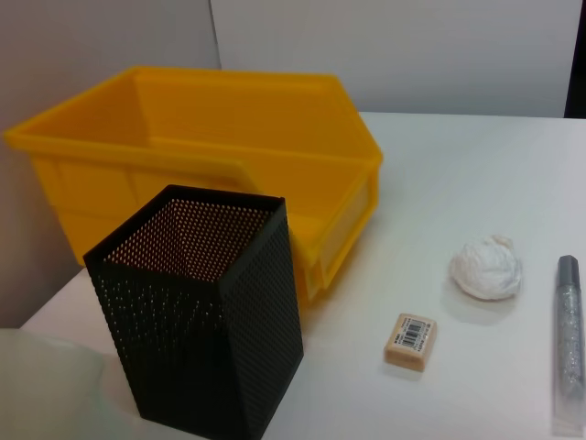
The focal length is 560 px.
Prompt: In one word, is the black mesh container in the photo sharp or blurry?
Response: Sharp

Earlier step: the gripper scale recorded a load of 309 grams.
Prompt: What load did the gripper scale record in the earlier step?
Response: The gripper scale recorded a load of 309 grams.

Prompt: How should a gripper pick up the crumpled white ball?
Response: Gently, with a light squeeze

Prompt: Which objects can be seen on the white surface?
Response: Yellow bin, black mesh holder, small tan block with a barcode, crumpled white ball, slim grey pen-like item

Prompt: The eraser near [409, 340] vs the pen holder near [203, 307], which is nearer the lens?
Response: The pen holder.

